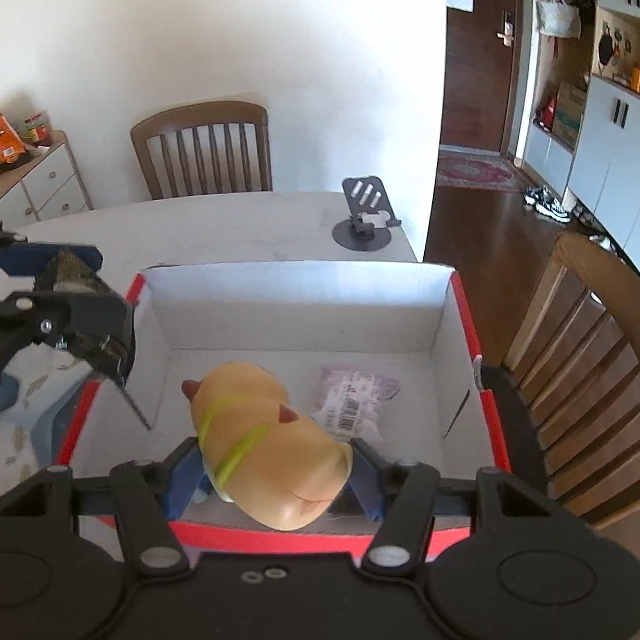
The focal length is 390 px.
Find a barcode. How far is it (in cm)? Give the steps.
Location: (350, 409)
Edge pixels: (344, 430), (351, 399)
Span in pixels = √((351 − 344)² + (430 − 399)²) = 32 px
Physical span ≈ 2.5 cm
Distance from the camera = focal length × physical span ÷ span in pixels = 390 × 2.5 ÷ 32 = 30.5 cm
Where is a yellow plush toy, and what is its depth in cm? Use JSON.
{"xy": [269, 458], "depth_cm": 11.7}
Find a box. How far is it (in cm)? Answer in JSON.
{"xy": [395, 320], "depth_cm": 34.9}
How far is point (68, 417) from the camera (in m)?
0.370
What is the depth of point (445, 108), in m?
2.186
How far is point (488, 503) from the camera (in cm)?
6.9
